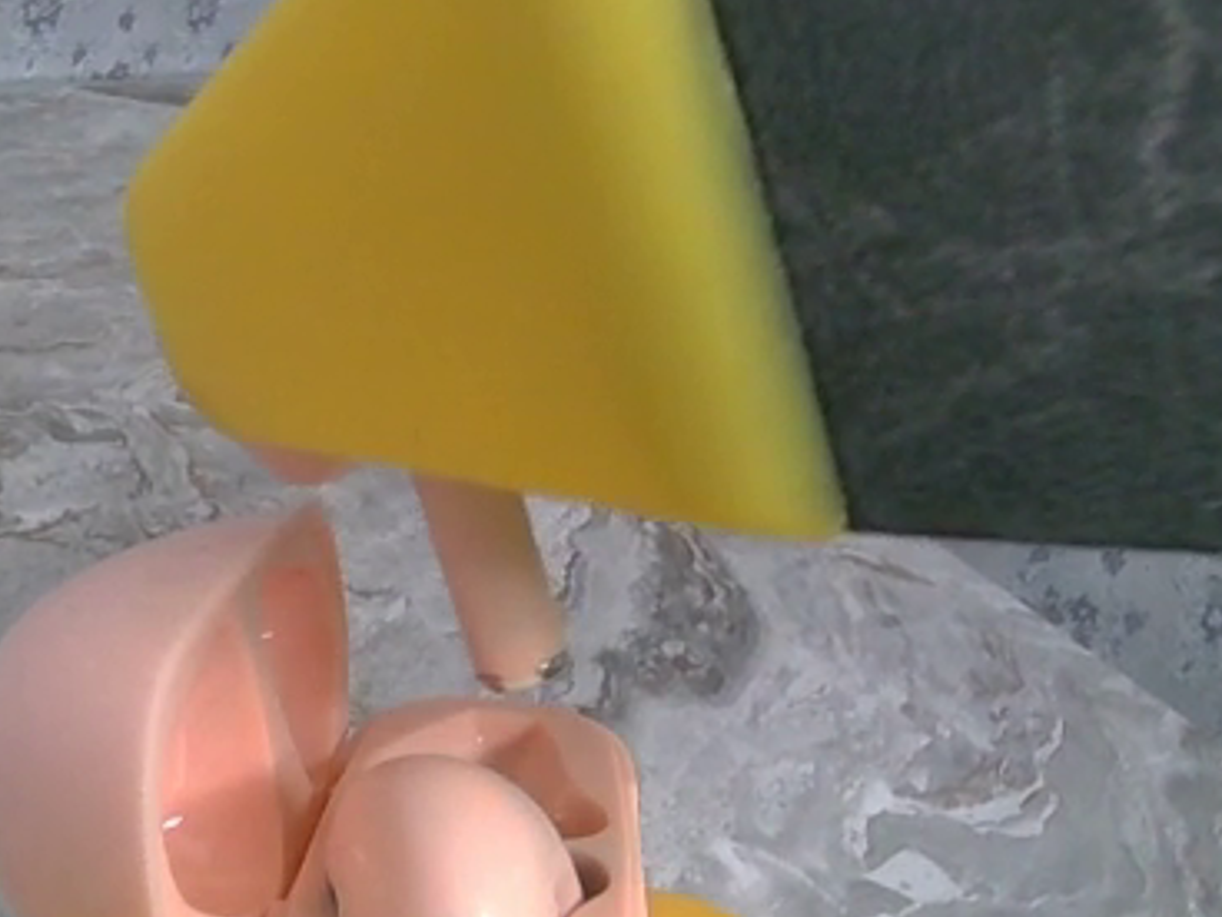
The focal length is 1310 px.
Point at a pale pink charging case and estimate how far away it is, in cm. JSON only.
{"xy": [171, 762], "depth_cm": 6.5}
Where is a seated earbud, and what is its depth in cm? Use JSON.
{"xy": [449, 868], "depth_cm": 6.3}
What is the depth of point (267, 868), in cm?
7.2
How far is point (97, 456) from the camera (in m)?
0.41
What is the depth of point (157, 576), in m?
0.07
